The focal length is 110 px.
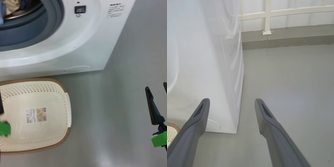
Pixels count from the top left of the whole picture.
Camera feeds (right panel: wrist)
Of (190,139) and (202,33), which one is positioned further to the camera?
(202,33)

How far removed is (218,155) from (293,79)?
1.672 ft

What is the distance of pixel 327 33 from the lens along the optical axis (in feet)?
2.90

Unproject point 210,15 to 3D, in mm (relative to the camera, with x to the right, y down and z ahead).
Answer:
(-60, -104, 162)

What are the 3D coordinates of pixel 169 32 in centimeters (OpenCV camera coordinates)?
(-14.1, -9.1, 17.5)

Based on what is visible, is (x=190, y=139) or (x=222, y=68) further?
(x=222, y=68)

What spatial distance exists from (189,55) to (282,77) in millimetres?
556

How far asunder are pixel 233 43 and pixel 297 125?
0.37 meters

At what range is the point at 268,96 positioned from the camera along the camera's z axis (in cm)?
57.0

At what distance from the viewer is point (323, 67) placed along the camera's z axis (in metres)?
0.71

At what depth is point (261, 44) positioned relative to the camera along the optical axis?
0.89 m

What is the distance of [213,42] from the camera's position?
0.597ft

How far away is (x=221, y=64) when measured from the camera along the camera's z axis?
8.48 inches

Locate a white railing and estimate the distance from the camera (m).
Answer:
[267,16], 0.832 m

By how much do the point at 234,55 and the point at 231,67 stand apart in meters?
0.07

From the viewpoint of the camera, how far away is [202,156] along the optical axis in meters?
0.37

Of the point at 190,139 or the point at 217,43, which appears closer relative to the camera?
the point at 190,139

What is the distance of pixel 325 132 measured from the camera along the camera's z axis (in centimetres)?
43.9
